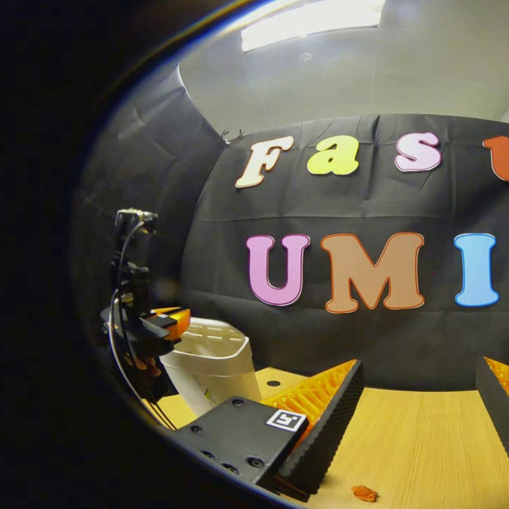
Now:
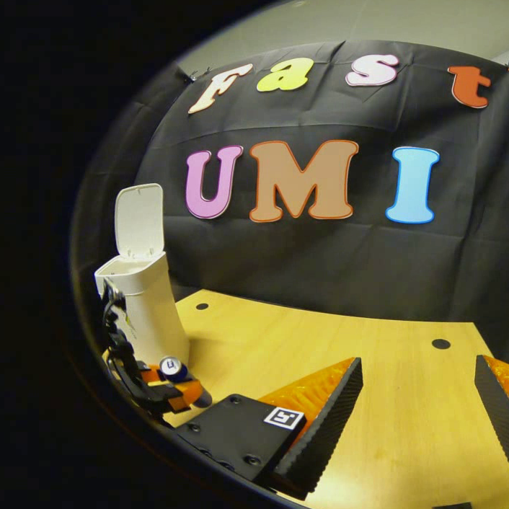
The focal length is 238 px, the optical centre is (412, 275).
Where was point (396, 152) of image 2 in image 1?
[457, 240]
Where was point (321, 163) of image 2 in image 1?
[391, 256]
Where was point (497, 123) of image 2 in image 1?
out of view
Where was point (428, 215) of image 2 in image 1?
[494, 297]
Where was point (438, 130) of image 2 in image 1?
[489, 212]
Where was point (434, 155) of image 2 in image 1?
[491, 239]
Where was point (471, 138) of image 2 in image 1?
out of view
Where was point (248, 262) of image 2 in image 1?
[323, 348]
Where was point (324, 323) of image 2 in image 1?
[407, 403]
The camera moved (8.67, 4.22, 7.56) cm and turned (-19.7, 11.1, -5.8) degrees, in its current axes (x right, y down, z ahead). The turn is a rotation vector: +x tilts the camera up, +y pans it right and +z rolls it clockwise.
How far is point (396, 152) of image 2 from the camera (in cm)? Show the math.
Match in image 1: (457, 240)
Lens distortion: too large to triangulate
Depth by eye: about 67.5 cm
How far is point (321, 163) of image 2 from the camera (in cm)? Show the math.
Match in image 1: (391, 256)
Lens distortion: too large to triangulate
Depth by eye: about 64.7 cm
